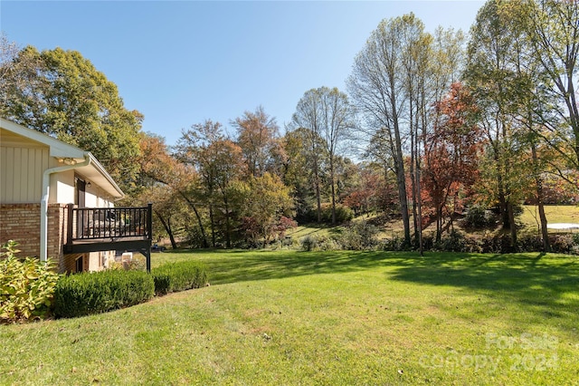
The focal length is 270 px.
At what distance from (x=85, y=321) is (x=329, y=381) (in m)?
4.22

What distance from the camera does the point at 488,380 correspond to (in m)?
2.86

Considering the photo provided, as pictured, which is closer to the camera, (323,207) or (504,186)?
(504,186)

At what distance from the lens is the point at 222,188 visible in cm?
2277

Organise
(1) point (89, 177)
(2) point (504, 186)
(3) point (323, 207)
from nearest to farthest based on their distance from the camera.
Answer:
(1) point (89, 177) < (2) point (504, 186) < (3) point (323, 207)

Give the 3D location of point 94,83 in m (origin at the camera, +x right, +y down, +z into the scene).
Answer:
(-11.82, -6.61, 16.08)

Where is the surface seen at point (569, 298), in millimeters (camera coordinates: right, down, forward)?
(6138, 2310, 5812)

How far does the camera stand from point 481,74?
13.5 metres

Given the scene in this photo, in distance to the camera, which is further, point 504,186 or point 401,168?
point 401,168

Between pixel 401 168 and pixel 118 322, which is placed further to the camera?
pixel 401 168

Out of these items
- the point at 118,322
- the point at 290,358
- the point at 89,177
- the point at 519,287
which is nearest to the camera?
the point at 290,358

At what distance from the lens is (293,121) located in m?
31.9

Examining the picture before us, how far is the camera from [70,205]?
255 inches

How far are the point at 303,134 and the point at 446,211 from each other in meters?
18.3

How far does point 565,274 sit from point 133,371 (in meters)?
12.0

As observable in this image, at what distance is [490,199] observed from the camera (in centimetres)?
1447

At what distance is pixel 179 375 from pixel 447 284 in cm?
715

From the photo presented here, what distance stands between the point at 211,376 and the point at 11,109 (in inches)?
730

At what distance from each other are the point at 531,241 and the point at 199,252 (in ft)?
66.3

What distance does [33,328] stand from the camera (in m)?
4.05

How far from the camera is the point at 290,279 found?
28.8ft

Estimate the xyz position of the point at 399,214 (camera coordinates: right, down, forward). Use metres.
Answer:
(10.76, 2.08, 25.97)

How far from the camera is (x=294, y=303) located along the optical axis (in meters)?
5.70
